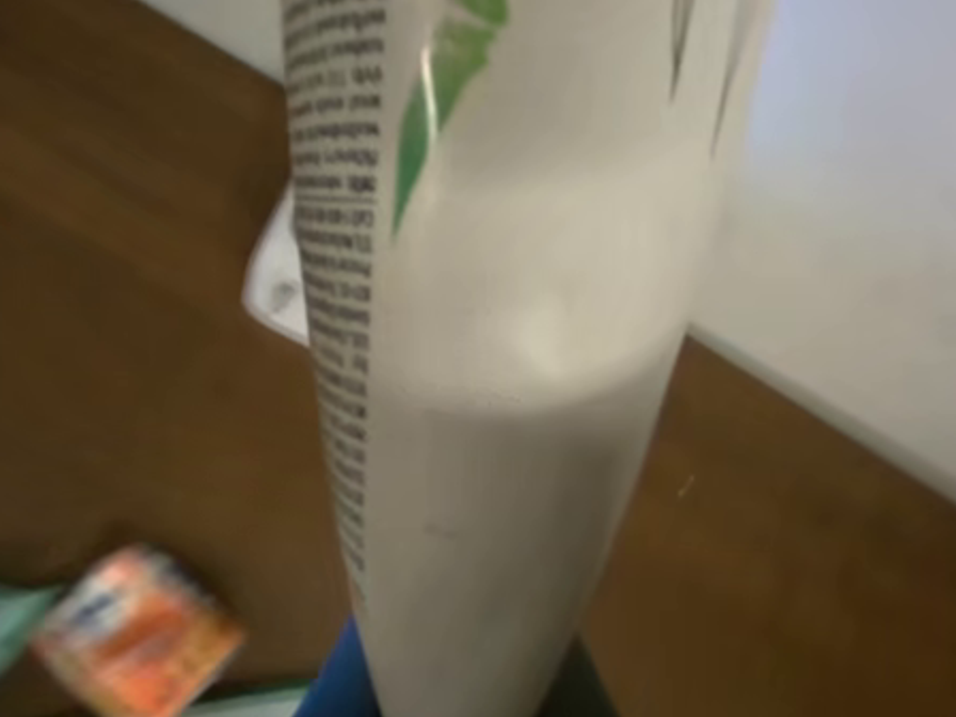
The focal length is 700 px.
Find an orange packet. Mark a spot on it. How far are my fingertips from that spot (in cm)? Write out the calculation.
Where the fingertips would meet: pixel (446, 631), depth ≈ 9.5 cm
Orange packet: pixel (139, 639), depth ≈ 30.7 cm
Ahead = object depth - fingertip depth = 30.7 - 9.5 = 21.2 cm
Right of the fingertips ≈ -13.7 cm
Down from the fingertips ≈ 8.2 cm
Straight-line distance = √(ahead² + right² + down²) = √(21.2² + (-13.7)² + 8.2²) = 26.5 cm
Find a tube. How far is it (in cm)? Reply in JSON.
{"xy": [513, 122], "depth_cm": 5.1}
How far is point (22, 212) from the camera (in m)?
0.37
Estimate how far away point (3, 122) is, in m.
0.38
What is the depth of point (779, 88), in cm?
29.6
